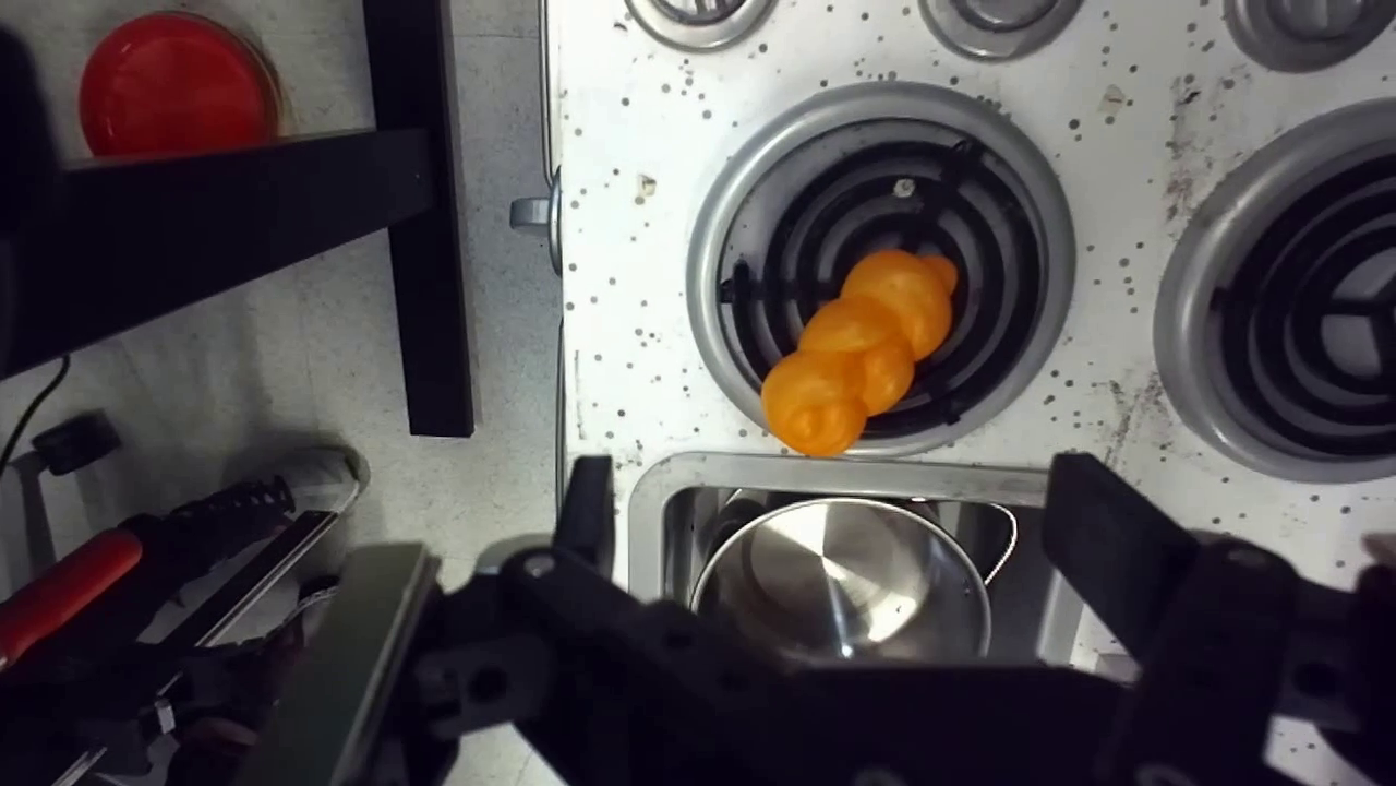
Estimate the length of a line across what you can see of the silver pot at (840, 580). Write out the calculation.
Actual size ≈ 12.5 cm
Opposite edges: (697, 581), (981, 578)
Apparent size = √((981 − 697)² + (581 − 578)²) = 284 px
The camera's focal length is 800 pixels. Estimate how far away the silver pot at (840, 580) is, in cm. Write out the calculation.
Depth = focal length × actual size ÷ apparent size = 800 × 12.5 ÷ 284 = 35.2 cm
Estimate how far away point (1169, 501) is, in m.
0.317
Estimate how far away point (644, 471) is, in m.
0.325
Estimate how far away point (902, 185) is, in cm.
26.5
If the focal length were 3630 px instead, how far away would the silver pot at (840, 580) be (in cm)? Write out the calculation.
Depth = focal length × actual size ÷ apparent size = 3630 × 12.5 ÷ 284 = 159.8 cm
